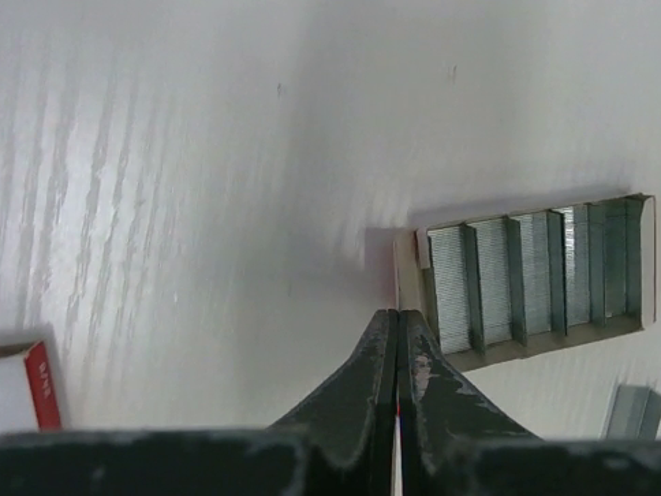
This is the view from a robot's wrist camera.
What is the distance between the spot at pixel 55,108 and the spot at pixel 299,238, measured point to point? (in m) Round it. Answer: 0.06
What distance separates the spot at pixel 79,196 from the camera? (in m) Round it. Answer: 0.14
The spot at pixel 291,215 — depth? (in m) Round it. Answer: 0.15
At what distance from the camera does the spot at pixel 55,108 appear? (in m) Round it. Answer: 0.14
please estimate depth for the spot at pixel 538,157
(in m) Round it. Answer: 0.16
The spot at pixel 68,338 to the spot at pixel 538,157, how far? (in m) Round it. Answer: 0.13
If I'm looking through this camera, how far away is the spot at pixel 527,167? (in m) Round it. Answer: 0.16
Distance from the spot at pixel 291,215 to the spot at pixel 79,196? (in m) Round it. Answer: 0.05
